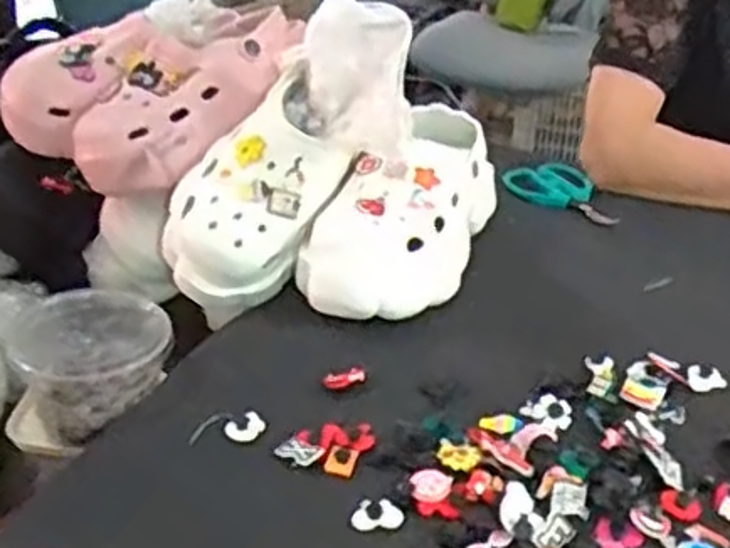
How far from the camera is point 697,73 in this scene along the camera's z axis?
1013 mm

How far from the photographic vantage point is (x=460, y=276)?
816 millimetres

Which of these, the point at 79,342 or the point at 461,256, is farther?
the point at 461,256

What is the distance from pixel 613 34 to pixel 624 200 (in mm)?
170

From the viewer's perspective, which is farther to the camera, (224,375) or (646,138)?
(646,138)

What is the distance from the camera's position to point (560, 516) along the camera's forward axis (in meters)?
0.586

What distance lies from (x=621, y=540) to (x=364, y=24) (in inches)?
17.27

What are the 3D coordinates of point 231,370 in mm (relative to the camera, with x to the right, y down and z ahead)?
(-96, 70, 705)

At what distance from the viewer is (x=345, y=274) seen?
0.762 metres

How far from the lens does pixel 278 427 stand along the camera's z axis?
667 mm

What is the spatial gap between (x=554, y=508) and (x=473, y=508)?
0.160 ft

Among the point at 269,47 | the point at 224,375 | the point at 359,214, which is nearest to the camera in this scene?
the point at 224,375

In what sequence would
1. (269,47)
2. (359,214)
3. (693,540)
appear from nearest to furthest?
(693,540)
(359,214)
(269,47)

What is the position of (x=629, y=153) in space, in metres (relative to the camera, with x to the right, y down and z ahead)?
(0.259, -0.117, 0.970)

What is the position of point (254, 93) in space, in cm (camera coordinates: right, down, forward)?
(-10.1, -16.5, 91.6)

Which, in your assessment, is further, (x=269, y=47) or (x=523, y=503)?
(x=269, y=47)

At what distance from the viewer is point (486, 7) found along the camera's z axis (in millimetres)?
2559

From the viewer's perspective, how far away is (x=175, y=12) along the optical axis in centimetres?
97.4

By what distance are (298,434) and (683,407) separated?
0.271 metres

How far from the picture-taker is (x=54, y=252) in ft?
3.349

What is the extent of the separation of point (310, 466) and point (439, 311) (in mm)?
214

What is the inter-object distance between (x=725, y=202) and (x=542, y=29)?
1633 millimetres

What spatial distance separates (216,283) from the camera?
2.569ft
